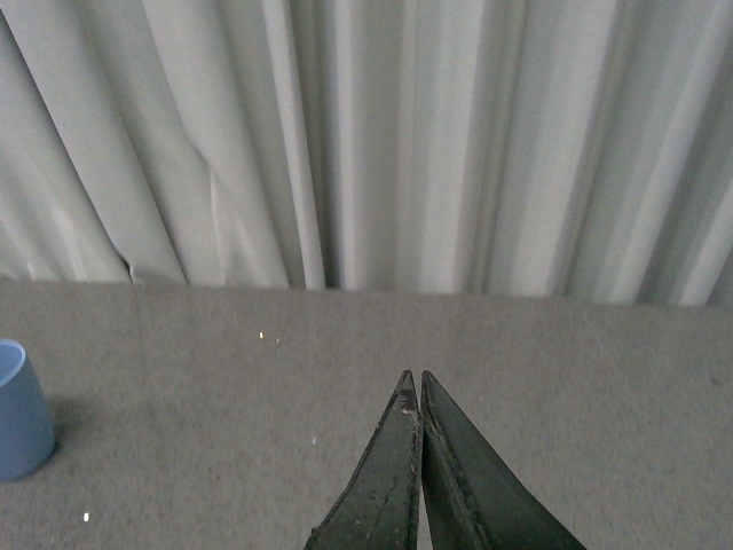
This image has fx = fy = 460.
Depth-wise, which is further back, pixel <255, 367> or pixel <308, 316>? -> Pixel <308, 316>
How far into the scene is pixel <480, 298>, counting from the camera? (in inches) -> 25.5 inches
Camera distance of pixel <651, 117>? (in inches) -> 21.2 inches
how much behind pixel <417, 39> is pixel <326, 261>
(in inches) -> 6.6 inches
